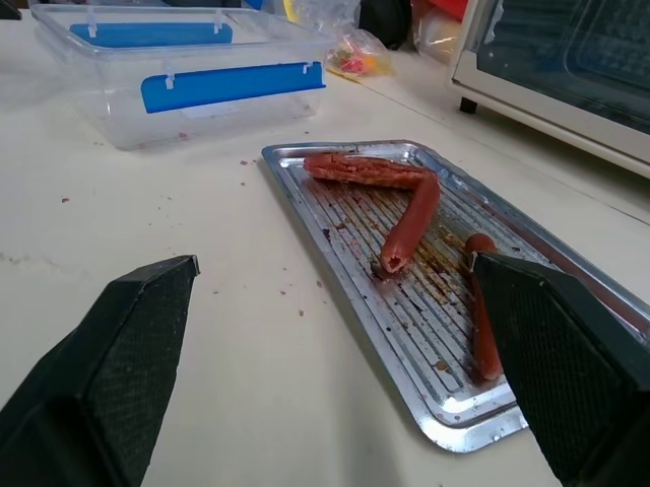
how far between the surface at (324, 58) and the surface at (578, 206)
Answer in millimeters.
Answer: Around 232 mm.
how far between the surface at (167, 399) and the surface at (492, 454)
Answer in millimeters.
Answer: Around 113 mm.
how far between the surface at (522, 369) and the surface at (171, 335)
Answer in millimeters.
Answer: Around 72 mm.
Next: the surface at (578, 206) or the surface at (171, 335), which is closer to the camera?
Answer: The surface at (171, 335) is nearer the lens.
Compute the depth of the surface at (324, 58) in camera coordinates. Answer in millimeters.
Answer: 329 mm from the camera.
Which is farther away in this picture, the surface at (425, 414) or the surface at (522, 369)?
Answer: It would be the surface at (425, 414).
